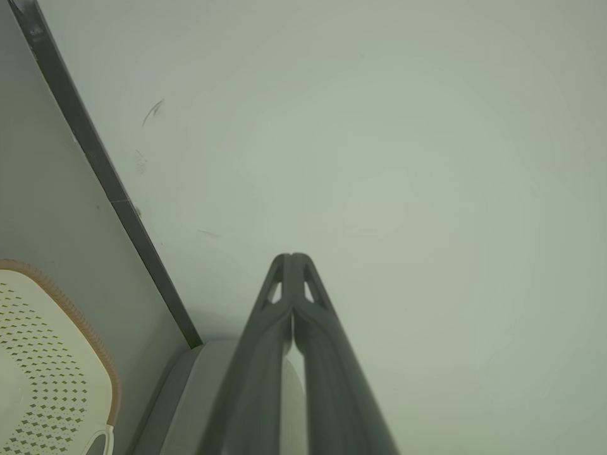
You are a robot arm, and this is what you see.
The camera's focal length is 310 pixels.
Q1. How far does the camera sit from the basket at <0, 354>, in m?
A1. I'd say 0.403 metres.

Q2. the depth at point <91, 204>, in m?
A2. Around 0.622 metres.

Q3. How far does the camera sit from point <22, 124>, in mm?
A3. It's about 505 millimetres away.

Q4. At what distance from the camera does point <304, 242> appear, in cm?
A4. Maybe 64.7 centimetres.

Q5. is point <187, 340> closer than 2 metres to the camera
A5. Yes.

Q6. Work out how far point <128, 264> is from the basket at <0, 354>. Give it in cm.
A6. It's about 31.0 centimetres.

